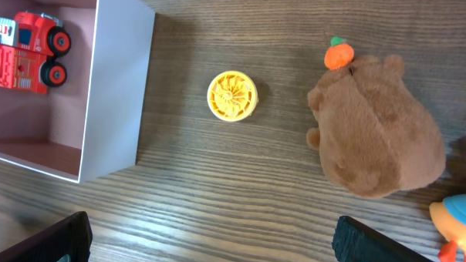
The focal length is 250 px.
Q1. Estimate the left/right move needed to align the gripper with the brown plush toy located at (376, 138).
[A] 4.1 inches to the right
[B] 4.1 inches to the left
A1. A

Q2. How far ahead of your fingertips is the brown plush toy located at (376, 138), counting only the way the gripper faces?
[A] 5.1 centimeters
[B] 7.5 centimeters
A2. B

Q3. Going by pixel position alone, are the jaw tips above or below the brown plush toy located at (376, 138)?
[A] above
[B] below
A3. B

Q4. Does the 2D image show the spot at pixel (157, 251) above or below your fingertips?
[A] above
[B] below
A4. B

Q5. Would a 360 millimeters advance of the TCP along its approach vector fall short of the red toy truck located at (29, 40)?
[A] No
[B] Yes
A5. A

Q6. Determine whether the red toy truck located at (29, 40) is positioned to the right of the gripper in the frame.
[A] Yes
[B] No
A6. B

